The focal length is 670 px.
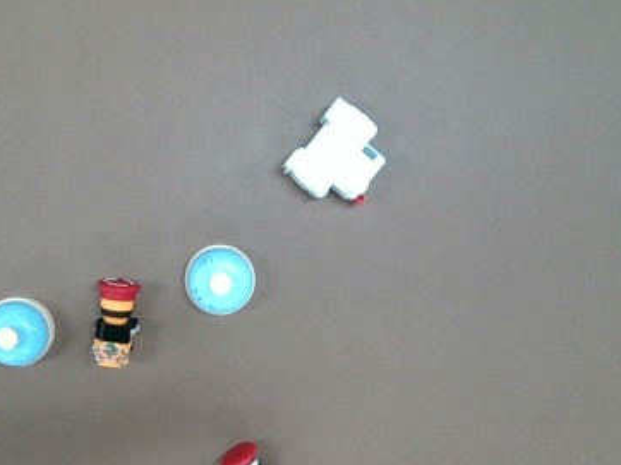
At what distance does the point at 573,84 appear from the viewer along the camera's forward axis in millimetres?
640

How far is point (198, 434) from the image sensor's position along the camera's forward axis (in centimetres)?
60.9

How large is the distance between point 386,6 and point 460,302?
0.901 ft

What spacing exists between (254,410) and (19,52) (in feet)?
1.278

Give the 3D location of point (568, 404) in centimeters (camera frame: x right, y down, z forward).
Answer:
(24.5, 16.5, 65.1)

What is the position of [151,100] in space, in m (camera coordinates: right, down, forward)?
(-0.142, -0.117, 0.595)

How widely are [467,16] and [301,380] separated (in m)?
0.359

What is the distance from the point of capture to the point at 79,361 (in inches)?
23.38

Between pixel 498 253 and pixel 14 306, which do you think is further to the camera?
pixel 498 253

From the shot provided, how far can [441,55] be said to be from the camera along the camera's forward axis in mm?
625

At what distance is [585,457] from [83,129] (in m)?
0.567

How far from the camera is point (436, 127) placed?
627 millimetres

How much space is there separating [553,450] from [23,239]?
0.541 m

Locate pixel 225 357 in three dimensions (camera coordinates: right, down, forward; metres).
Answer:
(-0.080, 0.117, 0.610)

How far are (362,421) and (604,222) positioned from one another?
0.289m

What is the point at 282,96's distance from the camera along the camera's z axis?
1.998ft

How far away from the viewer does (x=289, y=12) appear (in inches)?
23.91

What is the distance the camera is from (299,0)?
1.996 ft

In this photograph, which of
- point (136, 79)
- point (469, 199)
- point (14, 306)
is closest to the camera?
point (14, 306)

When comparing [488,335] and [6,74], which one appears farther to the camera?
[488,335]

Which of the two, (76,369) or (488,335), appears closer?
(76,369)

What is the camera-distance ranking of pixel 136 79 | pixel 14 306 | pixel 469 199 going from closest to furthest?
1. pixel 14 306
2. pixel 136 79
3. pixel 469 199

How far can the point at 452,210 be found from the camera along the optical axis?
24.85 inches
